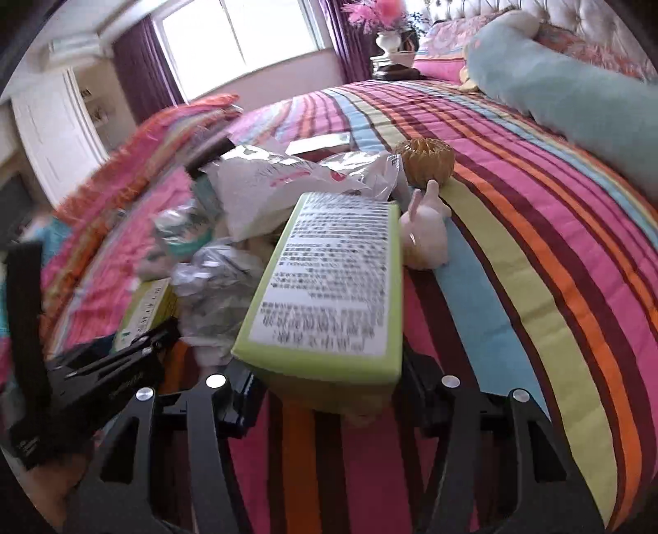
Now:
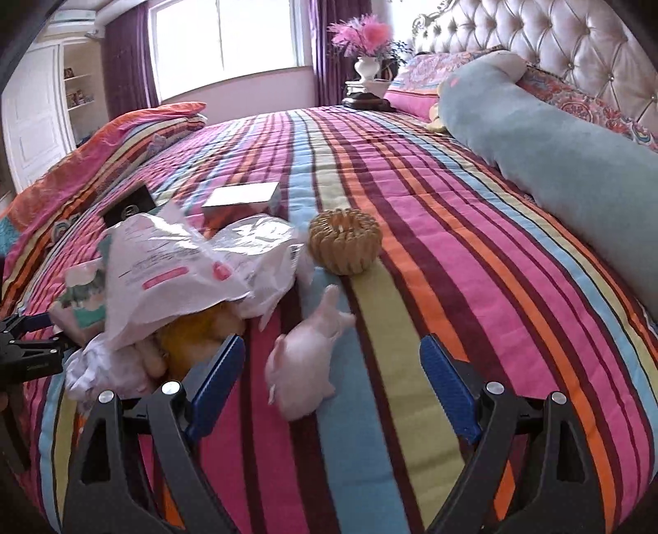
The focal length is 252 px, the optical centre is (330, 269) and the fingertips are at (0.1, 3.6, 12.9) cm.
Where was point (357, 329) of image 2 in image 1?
[452, 219]
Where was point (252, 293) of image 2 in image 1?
[369, 187]
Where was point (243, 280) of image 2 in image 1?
[358, 180]
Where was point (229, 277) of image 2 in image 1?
[346, 178]
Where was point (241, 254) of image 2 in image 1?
[347, 169]
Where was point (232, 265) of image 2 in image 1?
[345, 172]
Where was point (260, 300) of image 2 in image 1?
[374, 194]
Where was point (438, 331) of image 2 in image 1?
[513, 220]
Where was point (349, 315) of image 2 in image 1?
[446, 206]
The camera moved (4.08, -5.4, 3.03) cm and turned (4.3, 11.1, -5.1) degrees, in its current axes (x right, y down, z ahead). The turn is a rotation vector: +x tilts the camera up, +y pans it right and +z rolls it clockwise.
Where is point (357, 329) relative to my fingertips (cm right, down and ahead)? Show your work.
In image 1: (452, 219)
Lens distortion: significant, but it mostly cancels in the depth
Without the rotation = (452, 219) rotated by (-4.3, -11.1, 5.1) degrees = (398, 249)
Shift in y = 249 − 329 = -80 px
Pixels from centre = 249 − 269 = -20 px
Depth = (focal length × move down − pixels from centre × move ahead) ÷ shift = (252 × (-5.4) − (-20) × 3.03) ÷ (-80) = (-1360.8 − (-60.6)) ÷ (-80) = -1300.2 ÷ (-80) = 16.3 cm
Right of the camera = (x − centre x) × depth ÷ focal length = (357 − 330) × 16.3 ÷ 252 = 1.7 cm
Down from the camera = (y − centre y) × depth ÷ focal length = (329 − 269) × 16.3 ÷ 252 = 3.9 cm
Offset = (right, down, depth) − fingertips = (1.7, 3.9, 16.3) − (0.1, 3.6, 12.9) = (1.6, 0.3, 3.4) cm
If I closed now, would that point be between the fingertips? no
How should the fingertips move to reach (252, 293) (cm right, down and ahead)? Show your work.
In image 1: (369, 187)
Lens distortion: small
Without the rotation = (369, 187) rotated by (-4.3, -11.1, 5.1) degrees = (326, 210)
Shift in y = 210 − 293 = -83 px
Pixels from centre = 210 − 269 = -59 px
Depth = (focal length × move down − pixels from centre × move ahead) ÷ shift = (252 × (-5.4) − (-59) × 3.03) ÷ (-83) = (-1360.8 − (-178.77)) ÷ (-83) = -1182.03 ÷ (-83) = 14.2 cm
Right of the camera ≈ -4.6 cm
Down from the camera ≈ 1.4 cm
Offset = (right, down, depth) − fingertips = (-4.6, 1.4, 14.2) − (0.1, 3.6, 12.9) = (-4.7, -2.2, 1.3) cm
If I closed now, would that point be between the fingertips? no
